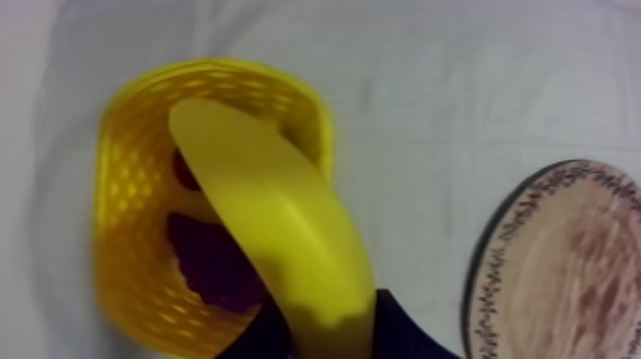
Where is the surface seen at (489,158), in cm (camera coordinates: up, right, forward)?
(2.7, 18.9, 38.1)

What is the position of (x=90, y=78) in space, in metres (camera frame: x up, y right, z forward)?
(0.124, -0.274, 0.364)

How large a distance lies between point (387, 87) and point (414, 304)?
0.236 meters

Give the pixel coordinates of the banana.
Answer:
(276, 220)

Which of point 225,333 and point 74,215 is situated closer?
point 225,333

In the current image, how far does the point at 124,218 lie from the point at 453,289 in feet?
1.125

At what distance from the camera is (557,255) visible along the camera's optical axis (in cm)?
38.1

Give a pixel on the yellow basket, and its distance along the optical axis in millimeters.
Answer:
(119, 239), 282 millimeters

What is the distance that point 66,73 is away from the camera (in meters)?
0.362

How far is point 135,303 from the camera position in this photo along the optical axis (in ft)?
0.917

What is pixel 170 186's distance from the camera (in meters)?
0.333

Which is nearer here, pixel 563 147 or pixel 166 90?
pixel 166 90

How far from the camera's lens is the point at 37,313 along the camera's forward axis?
0.355 meters

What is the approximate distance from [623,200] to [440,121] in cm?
30.0

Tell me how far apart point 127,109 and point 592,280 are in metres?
0.567

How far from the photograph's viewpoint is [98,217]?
10.33 inches

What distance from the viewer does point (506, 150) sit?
381 millimetres

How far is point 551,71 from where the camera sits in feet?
1.257
